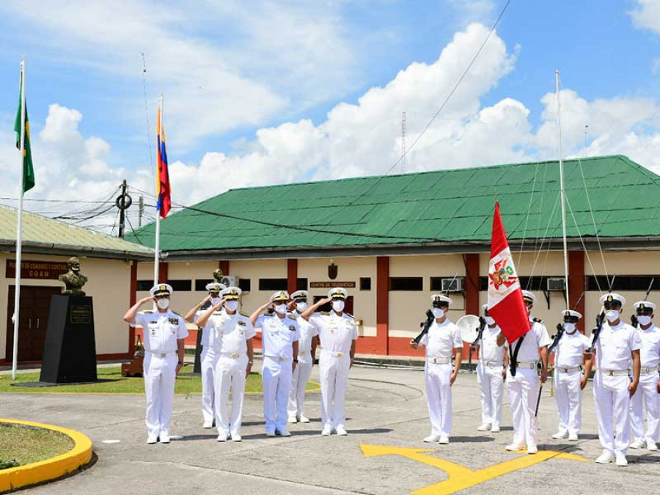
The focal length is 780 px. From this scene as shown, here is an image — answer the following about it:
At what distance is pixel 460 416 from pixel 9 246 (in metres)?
14.0

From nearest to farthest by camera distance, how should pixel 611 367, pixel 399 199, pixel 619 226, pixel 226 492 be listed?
pixel 226 492 < pixel 611 367 < pixel 619 226 < pixel 399 199

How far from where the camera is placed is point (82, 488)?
732 cm

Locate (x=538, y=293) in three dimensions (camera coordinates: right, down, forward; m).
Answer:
(6.48, 1.44, 24.23)

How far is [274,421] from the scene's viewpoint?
10.4 m

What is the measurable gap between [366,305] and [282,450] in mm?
18775

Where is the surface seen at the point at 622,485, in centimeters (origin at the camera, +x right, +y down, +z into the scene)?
(286, 232, 762)

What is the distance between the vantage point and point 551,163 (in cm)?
2883

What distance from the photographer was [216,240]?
3184 cm

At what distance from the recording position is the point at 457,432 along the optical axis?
11188 mm

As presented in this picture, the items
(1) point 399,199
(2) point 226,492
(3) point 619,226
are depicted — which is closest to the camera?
(2) point 226,492

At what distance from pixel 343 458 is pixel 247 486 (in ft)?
5.59

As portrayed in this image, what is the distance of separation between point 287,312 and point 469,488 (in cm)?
423

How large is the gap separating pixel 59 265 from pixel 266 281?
9.25 metres

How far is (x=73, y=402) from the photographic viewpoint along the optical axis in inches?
535

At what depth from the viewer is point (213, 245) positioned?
31.2 meters

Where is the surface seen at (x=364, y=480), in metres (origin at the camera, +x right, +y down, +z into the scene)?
(0.34, 2.29, 7.65)

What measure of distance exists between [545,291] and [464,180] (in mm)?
7547

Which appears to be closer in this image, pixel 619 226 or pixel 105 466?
pixel 105 466

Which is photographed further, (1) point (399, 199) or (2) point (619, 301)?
(1) point (399, 199)

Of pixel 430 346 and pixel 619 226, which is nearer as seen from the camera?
pixel 430 346

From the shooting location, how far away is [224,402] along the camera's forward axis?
9891 millimetres

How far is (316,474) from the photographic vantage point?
7.93 meters
